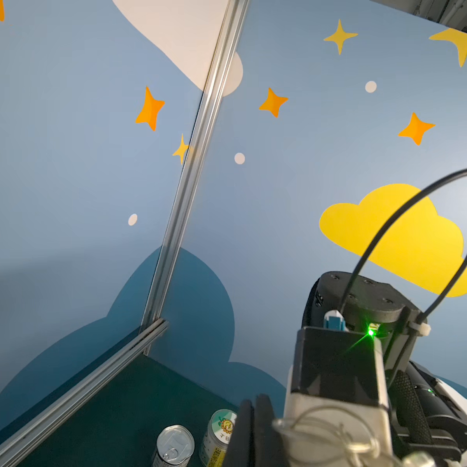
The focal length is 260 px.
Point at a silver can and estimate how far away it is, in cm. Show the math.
Location: (174, 445)
Edges: (156, 445), (194, 445)
Span in the image = 194 - 156 = 38 px
Physical span ~ 7.4 cm
Distance = focal length * physical span / span in the image = 260 * 7.4 / 38 = 50.6 cm
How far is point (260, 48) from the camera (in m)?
0.548
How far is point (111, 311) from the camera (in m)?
0.560
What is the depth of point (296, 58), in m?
0.540
